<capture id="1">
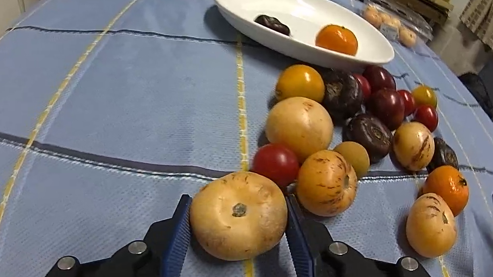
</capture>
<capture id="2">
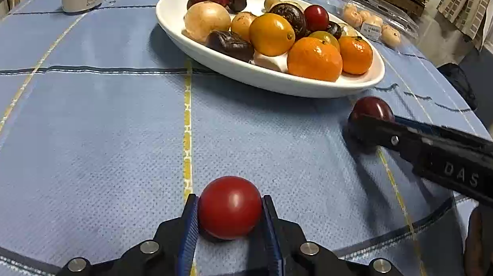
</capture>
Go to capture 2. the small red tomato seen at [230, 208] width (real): 30 millimetres
